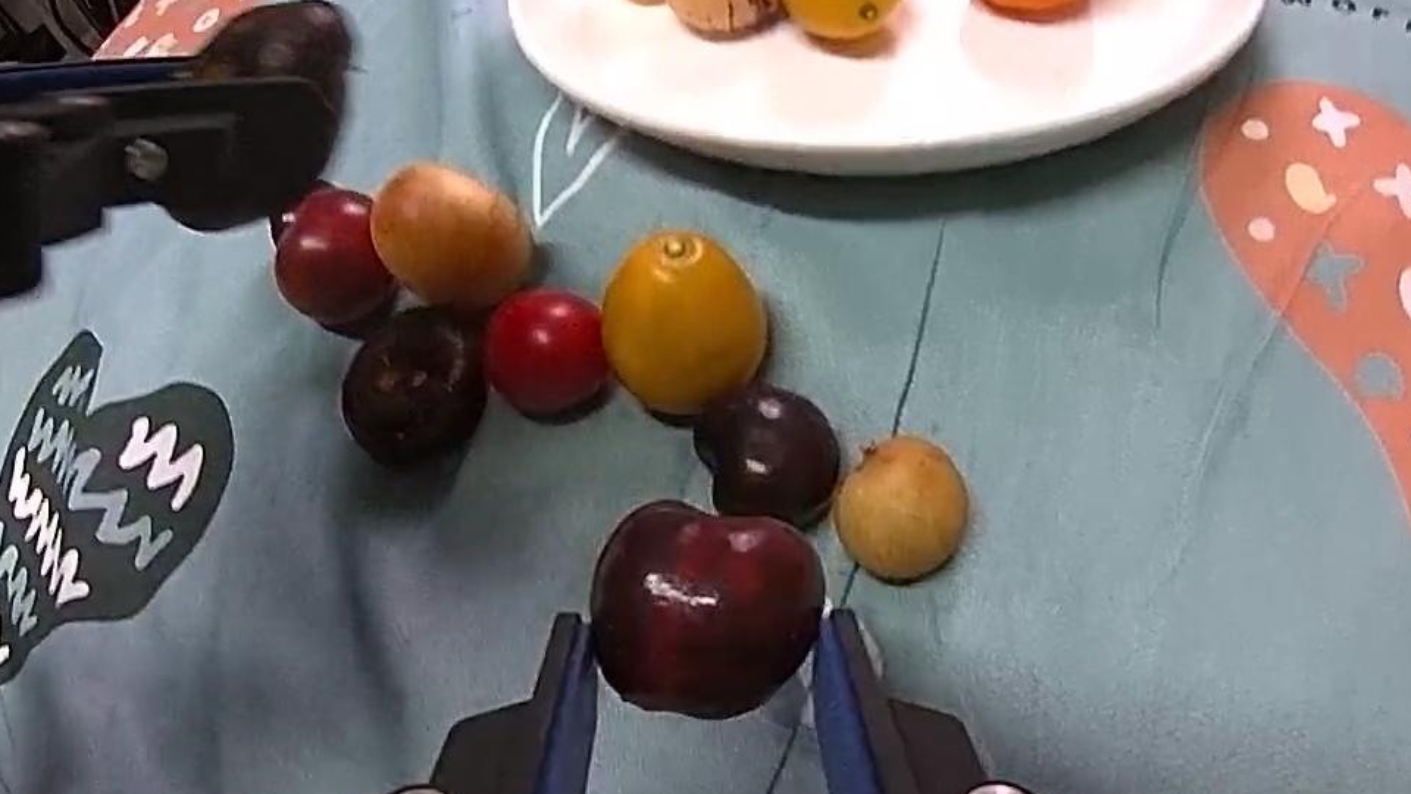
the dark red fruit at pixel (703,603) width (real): 0.03 m
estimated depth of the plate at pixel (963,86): 0.24 m
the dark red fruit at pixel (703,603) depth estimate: 0.11 m
